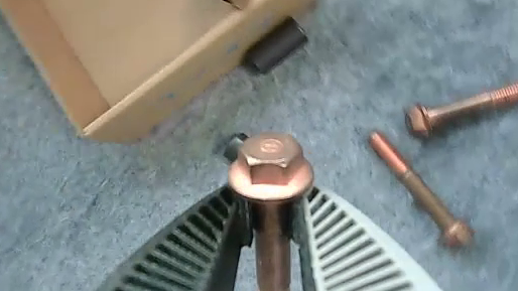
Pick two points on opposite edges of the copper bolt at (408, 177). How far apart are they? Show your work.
Real size ≈ 7.7 cm
Opposite edges: (371, 134), (466, 245)
Size in the image = sqrt((466 - 371)^2 + (245 - 134)^2) = 146 px
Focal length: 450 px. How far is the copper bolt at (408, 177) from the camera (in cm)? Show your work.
Distance = focal length * real size / size in the image = 450 * 7.7 / 146 = 23.7 cm
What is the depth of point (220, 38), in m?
0.24
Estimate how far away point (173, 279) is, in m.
0.09
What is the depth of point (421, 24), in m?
0.27
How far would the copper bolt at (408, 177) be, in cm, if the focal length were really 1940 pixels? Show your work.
Distance = focal length * real size / size in the image = 1940 * 7.7 / 146 = 102.3 cm
